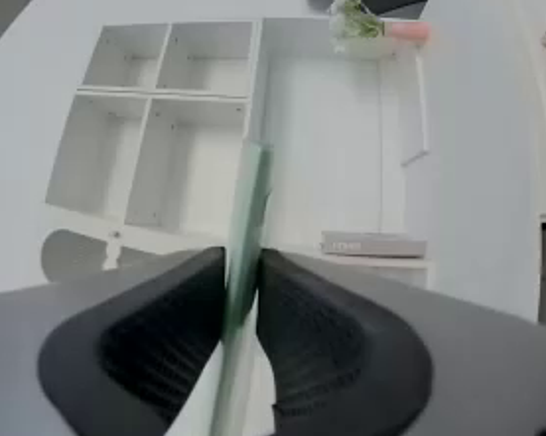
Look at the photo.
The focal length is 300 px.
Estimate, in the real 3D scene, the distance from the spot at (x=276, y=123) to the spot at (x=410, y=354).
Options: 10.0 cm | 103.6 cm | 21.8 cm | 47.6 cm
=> 103.6 cm
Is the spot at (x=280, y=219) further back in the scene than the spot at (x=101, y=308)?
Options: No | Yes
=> Yes
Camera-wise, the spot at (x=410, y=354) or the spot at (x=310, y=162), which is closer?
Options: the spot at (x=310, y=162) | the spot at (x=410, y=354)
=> the spot at (x=410, y=354)
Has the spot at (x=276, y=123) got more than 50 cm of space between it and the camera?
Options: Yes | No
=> Yes
